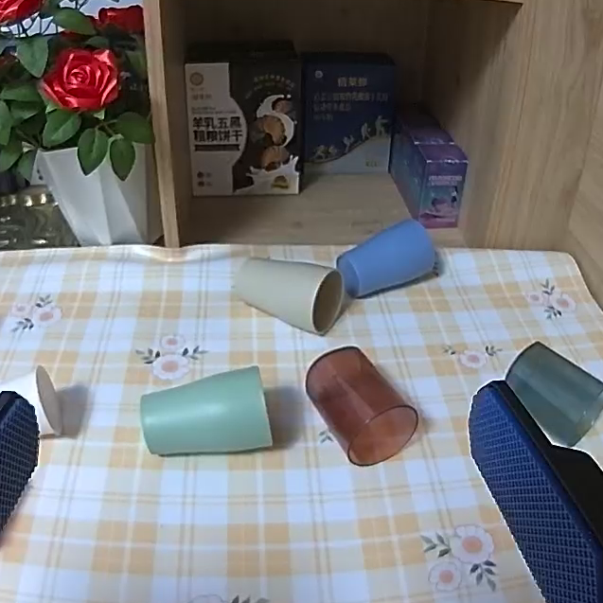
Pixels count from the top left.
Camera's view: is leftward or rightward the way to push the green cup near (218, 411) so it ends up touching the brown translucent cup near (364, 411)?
rightward

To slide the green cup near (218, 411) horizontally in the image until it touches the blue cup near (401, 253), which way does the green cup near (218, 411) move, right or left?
right

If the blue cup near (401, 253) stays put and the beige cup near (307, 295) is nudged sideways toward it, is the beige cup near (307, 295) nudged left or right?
right

